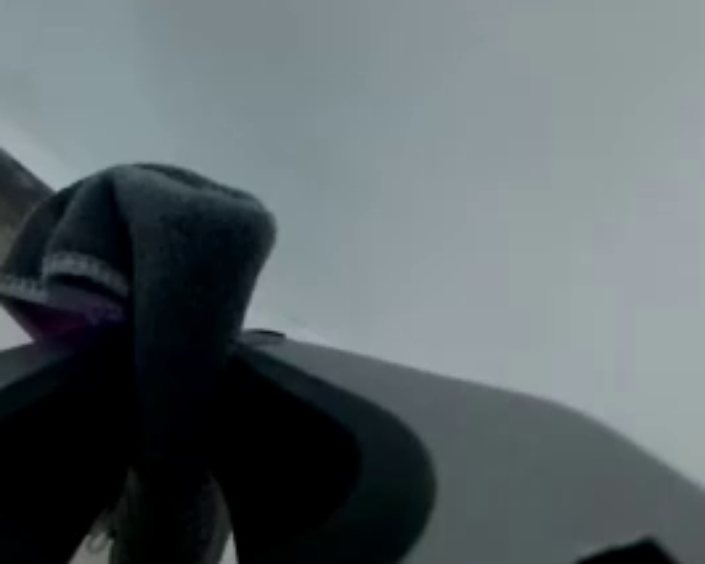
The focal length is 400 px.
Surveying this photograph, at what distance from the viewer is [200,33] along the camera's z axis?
11.8 cm

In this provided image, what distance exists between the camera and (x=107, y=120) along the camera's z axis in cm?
14.6

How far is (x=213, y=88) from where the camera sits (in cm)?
13.0

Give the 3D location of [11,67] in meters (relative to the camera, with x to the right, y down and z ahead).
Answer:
(-0.177, -0.105, 0.138)

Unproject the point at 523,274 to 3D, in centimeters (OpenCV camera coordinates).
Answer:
(5.9, 0.0, 15.0)

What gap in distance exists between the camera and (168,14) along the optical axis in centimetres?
11.4

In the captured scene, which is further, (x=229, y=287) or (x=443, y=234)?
(x=443, y=234)

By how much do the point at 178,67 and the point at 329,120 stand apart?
0.063 meters

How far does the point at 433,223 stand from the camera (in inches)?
5.78

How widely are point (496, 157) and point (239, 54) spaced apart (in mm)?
92

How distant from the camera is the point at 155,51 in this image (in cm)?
12.4

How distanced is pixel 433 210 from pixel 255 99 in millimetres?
73

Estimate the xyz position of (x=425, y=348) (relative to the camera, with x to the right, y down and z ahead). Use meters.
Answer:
(0.029, 0.027, 0.179)

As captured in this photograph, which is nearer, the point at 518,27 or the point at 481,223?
the point at 518,27

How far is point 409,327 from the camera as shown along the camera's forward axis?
17.4cm

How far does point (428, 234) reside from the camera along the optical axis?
0.490ft

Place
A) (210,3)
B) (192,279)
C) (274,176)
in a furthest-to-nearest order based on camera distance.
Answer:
1. (274,176)
2. (210,3)
3. (192,279)

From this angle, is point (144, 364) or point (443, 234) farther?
point (443, 234)

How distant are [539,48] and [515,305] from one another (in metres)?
0.087

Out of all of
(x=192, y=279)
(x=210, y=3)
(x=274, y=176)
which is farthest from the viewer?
(x=274, y=176)

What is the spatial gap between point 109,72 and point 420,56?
128 millimetres

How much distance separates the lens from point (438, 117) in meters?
0.125
